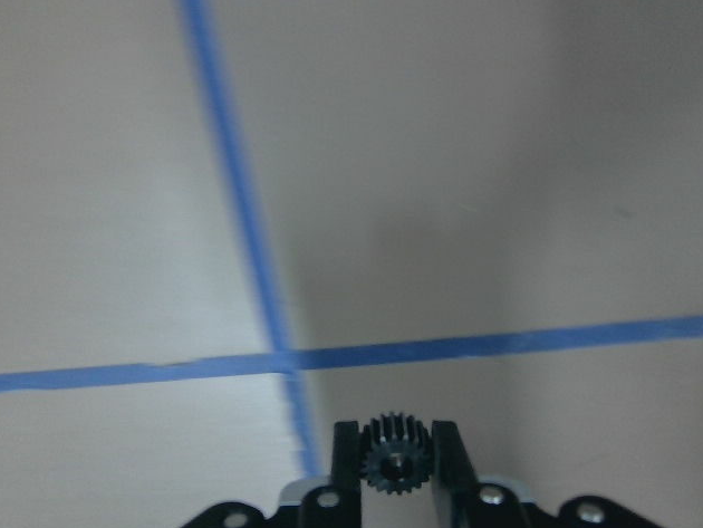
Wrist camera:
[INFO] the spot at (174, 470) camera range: 0.269 m
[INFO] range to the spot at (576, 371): 0.235 m
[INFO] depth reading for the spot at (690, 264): 0.217 m
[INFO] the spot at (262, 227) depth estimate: 0.229 m
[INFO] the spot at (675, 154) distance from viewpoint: 0.205 m
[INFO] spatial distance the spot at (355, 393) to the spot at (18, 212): 0.176 m
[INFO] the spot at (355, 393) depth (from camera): 0.248 m
